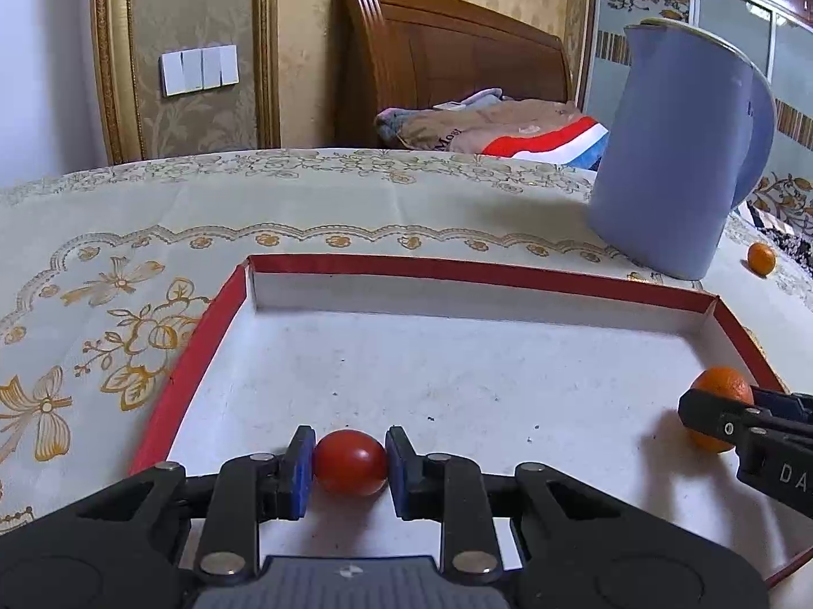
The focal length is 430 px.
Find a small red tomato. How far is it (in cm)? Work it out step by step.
Position in the image: (348, 460)
Edges: (350, 429), (350, 495)
Apparent size = 495 - 429 = 66 px
Real size ≈ 2.3 cm
Distance = focal length * real size / apparent size = 430 * 2.3 / 66 = 15.0 cm
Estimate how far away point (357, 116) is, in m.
1.035
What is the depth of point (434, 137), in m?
0.919
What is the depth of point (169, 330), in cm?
23.3
